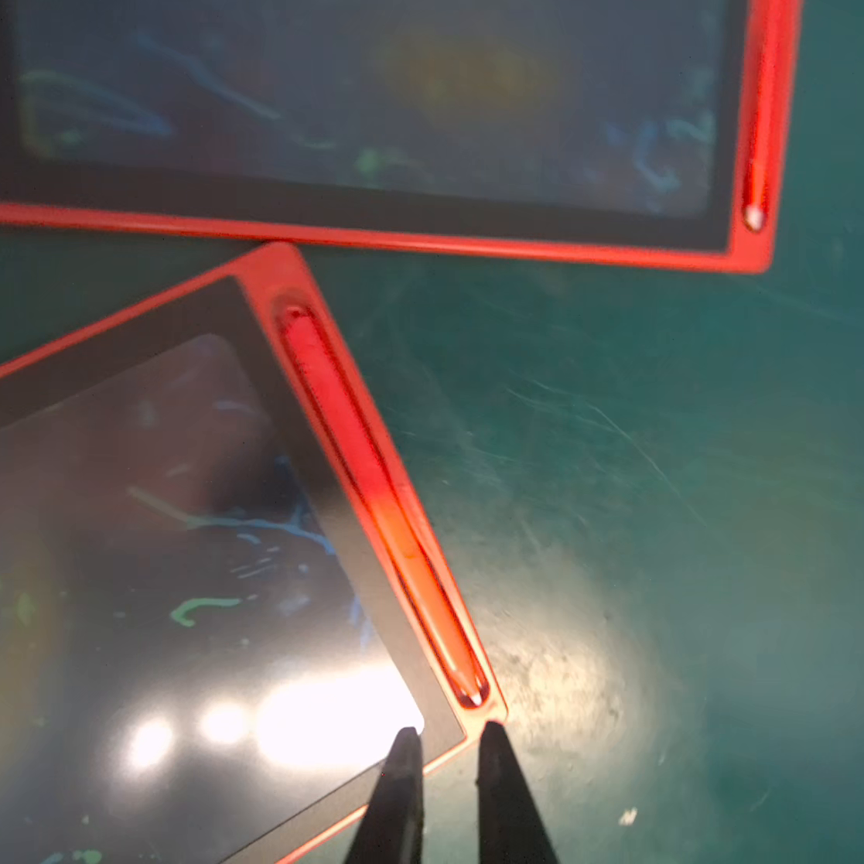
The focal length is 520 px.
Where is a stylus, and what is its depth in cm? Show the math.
Location: (307, 346)
Opposite edges: (288, 307), (478, 706)
Size in pixels = √((478 - 288)² + (706 - 307)²) = 442 px
Physical size ≈ 11.7 cm
Depth = focal length × physical size / size in pixels = 520 × 11.7 / 442 = 13.8 cm
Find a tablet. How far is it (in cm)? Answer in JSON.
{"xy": [95, 623], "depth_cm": 12.6}
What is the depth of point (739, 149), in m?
0.15
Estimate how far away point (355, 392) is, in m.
0.13
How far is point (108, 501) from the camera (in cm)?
12.2
